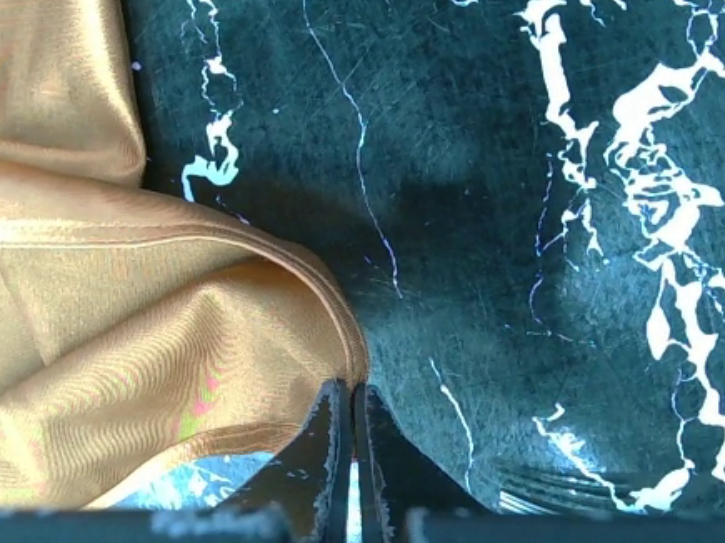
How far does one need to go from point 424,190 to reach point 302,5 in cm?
6.7

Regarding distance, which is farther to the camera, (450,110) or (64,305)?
(64,305)

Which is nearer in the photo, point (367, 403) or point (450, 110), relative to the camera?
point (367, 403)

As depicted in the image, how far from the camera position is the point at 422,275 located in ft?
0.692

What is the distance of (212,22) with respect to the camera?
21.1cm

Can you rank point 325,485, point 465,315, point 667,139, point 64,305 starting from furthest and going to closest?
point 64,305 → point 465,315 → point 667,139 → point 325,485

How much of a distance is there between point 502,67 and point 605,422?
115 millimetres

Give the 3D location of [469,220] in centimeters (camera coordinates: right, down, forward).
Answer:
(3.3, -1.6, 20.5)

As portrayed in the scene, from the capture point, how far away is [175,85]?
0.217m

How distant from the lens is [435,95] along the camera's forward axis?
0.658ft

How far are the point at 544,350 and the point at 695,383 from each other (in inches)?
1.85

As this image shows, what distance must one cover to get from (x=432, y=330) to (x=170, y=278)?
9.0cm

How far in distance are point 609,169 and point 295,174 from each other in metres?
0.096

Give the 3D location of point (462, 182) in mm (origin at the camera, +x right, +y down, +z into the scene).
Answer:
(31, -27, 203)

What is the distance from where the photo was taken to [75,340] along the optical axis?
0.241m

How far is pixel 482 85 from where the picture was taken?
0.197m

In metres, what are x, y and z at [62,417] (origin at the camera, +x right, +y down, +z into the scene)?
(-0.106, 0.052, 0.227)

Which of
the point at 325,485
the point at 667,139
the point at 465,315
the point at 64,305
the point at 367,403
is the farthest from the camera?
the point at 64,305

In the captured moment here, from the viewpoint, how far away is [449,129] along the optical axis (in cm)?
20.2

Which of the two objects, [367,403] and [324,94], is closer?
[367,403]

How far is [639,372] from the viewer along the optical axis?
202mm

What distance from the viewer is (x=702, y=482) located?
0.668 feet

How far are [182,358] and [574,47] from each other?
154 millimetres
